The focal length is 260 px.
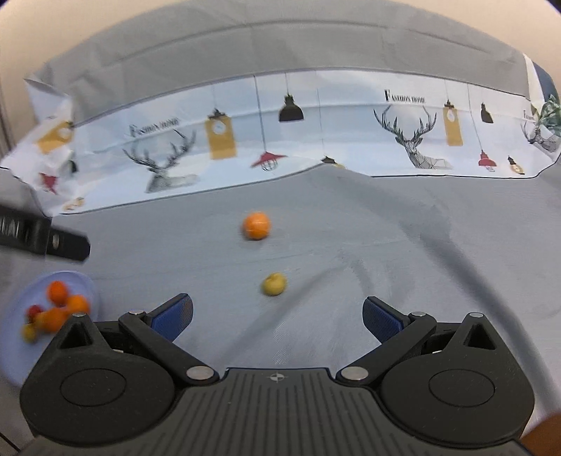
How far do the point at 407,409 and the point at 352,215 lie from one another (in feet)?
1.22

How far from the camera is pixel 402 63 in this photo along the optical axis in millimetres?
500

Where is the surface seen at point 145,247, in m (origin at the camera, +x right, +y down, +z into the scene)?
(-0.205, 0.018, 0.369)

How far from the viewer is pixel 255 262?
337mm

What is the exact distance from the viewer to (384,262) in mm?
318

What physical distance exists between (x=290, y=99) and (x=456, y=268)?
47.4 cm

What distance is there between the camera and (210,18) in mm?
430

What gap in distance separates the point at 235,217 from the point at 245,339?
215 mm

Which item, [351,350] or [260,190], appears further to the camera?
[260,190]

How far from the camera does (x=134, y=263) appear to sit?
0.34 metres

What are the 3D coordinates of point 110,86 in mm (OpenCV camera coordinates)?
(-409, -363, 464)

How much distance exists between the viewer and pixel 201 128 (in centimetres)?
55.1

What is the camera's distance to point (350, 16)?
44.8 cm

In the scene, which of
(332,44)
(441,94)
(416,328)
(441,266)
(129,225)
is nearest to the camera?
(416,328)

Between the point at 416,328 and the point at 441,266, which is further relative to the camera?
the point at 441,266

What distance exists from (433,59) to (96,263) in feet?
2.91

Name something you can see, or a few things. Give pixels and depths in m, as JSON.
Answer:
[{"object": "blue plate", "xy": [86, 285], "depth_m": 0.278}, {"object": "orange fruit", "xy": [257, 225], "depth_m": 0.362}, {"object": "white printed sheet", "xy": [316, 133], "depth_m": 0.572}, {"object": "small yellow fruit", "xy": [274, 283], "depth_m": 0.293}]

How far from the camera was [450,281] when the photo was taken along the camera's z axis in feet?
0.91
